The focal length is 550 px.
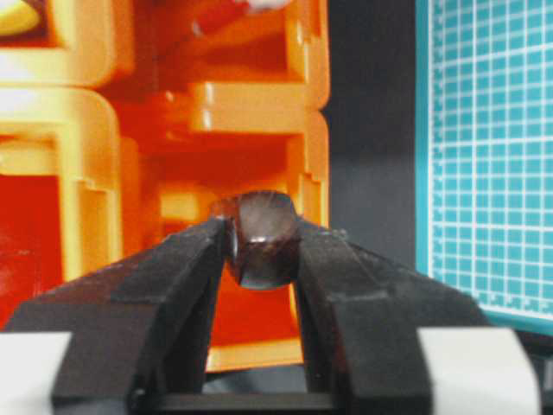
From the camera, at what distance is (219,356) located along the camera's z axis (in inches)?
8.78

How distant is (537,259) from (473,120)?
0.09 m

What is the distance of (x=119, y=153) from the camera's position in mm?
178

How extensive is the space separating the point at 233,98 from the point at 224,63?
0.317 feet

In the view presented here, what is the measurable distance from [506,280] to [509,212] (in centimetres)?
4.1

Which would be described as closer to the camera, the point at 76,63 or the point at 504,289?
the point at 76,63

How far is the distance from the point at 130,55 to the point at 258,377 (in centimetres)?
31.1

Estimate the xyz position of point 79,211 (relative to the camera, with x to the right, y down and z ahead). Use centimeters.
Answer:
(-5.8, 0.2, 17.0)

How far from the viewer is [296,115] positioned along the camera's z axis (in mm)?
234

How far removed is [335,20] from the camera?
1.285ft

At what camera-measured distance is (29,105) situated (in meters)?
0.16

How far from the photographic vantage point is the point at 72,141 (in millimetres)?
166

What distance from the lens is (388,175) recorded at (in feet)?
1.24

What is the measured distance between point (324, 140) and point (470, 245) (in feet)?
0.50

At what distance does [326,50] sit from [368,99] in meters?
0.15

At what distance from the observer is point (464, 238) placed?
34.5 cm

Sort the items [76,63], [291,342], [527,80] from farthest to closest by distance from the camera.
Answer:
[527,80], [291,342], [76,63]

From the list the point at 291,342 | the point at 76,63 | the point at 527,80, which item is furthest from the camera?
the point at 527,80

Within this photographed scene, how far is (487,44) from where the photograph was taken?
32.1 centimetres

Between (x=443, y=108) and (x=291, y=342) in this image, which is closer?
(x=291, y=342)

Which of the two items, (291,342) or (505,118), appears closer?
(291,342)

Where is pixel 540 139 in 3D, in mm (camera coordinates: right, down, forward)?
(152, -36, 304)

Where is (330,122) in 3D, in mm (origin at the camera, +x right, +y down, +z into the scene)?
(47, -60, 403)
